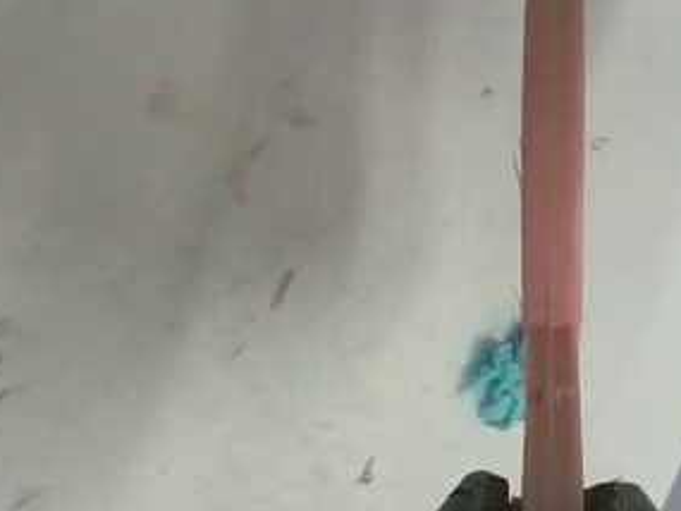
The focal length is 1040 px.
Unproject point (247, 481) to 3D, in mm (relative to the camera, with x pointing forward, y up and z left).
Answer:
(334, -71, 28)

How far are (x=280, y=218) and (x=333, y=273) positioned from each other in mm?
30

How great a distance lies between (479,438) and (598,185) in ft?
0.374

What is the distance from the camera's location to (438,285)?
0.367 metres

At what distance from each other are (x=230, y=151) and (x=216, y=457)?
3.70 inches

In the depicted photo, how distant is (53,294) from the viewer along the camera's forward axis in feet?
0.880

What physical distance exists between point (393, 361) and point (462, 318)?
36 mm

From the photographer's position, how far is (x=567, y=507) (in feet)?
0.382

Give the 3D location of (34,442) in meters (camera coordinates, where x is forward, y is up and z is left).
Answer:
(0.278, -0.048, 0.075)

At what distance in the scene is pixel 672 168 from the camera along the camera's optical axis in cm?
45.3

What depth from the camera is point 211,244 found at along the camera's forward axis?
295 mm

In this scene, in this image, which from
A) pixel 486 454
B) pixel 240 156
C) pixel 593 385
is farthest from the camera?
pixel 593 385

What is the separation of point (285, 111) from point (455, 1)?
0.228ft

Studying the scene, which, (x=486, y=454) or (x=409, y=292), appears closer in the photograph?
(x=409, y=292)

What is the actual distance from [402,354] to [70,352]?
12.6 centimetres

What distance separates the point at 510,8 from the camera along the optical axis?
13.57 inches

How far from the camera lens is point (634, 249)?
452 millimetres

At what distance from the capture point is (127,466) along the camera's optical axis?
0.301 metres

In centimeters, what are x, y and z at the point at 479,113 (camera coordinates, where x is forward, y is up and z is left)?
(35.1, 4.7, -4.7)

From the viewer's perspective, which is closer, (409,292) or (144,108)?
(144,108)

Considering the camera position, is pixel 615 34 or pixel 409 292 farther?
pixel 615 34

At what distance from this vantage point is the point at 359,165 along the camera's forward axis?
0.323 m

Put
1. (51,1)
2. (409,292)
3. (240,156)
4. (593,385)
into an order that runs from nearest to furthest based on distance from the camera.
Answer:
(51,1) → (240,156) → (409,292) → (593,385)
